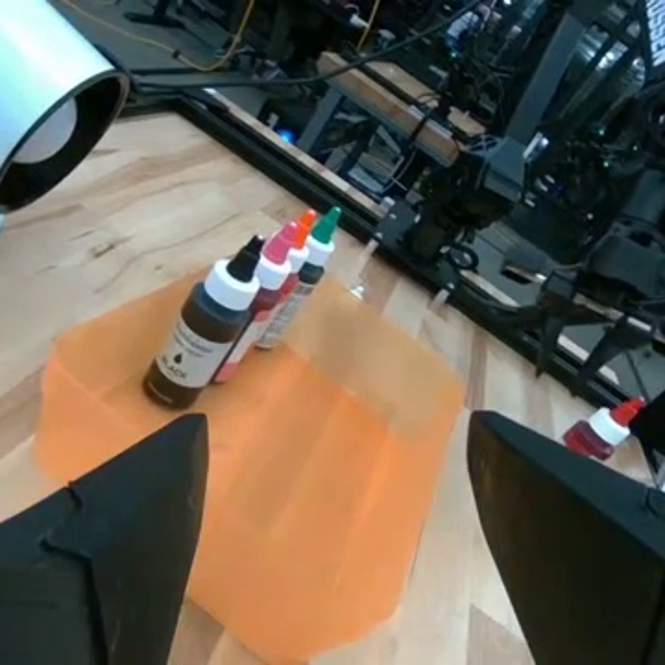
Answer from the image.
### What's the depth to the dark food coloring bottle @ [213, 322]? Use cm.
33.3 centimeters from the camera.

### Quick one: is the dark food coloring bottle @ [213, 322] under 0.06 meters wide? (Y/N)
Y.

